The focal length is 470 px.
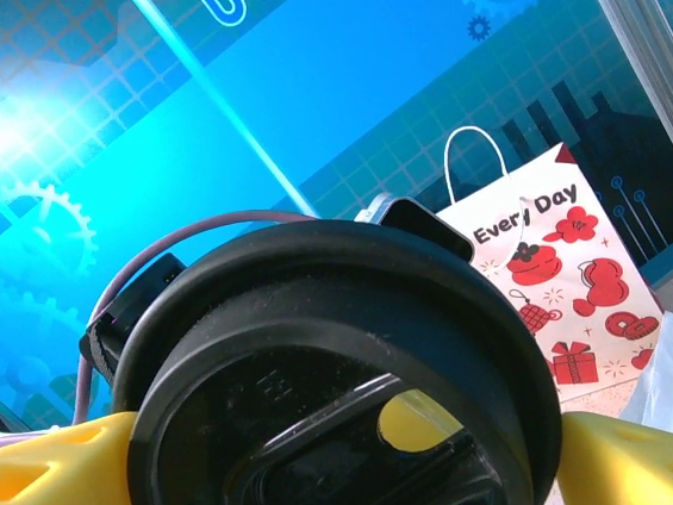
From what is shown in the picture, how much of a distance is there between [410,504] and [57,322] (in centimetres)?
70.9

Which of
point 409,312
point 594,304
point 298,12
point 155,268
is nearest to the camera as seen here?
point 409,312

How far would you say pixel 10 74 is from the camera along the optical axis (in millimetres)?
592

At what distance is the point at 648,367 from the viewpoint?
457 mm

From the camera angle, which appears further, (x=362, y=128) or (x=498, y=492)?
(x=362, y=128)

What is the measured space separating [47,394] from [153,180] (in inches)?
14.13

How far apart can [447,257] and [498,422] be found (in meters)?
0.03

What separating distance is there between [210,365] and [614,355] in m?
0.58

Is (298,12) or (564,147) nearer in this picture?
(564,147)

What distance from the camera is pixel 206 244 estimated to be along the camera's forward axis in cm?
63.3

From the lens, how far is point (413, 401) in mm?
80

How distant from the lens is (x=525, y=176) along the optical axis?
51.2 cm

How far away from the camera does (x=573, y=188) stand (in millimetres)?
463

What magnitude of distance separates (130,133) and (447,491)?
0.64 meters

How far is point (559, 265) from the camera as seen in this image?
0.50 metres

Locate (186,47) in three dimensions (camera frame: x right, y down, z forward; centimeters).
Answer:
(-19.1, -26.1, 59.9)

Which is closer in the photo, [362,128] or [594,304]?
[594,304]

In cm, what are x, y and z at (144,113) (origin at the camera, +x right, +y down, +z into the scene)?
(-24.9, -18.0, 61.3)

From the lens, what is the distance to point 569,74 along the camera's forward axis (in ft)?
2.09

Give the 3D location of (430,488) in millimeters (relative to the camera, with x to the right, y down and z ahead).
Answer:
(17, 44, 84)

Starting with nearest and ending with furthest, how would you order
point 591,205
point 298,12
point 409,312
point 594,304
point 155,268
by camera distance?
point 409,312
point 155,268
point 591,205
point 594,304
point 298,12

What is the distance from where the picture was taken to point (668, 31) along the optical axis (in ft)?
1.96

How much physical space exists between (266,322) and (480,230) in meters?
0.47
